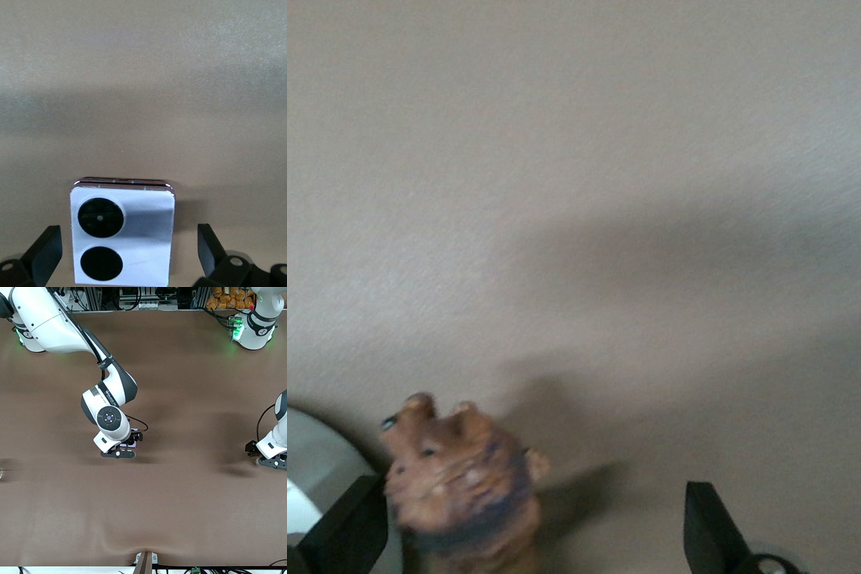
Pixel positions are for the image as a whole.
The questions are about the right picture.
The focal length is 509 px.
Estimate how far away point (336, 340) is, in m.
0.180
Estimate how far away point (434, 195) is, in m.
0.175
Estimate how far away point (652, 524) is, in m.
0.182
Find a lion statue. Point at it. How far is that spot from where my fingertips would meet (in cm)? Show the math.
Where the fingertips would meet: at (536, 510), depth: about 16.4 cm
Lion statue: at (464, 511), depth: about 12.3 cm
Forward = object depth - fingertip depth = 12.3 - 16.4 = -4.1 cm
Right of the fingertips: about -1.5 cm
Down from the fingertips: about -1.5 cm
Distance = sqrt(forward^2 + right^2 + down^2) = sqrt((-4.1)^2 + (-1.5)^2 + (-1.5)^2) = 4.6 cm
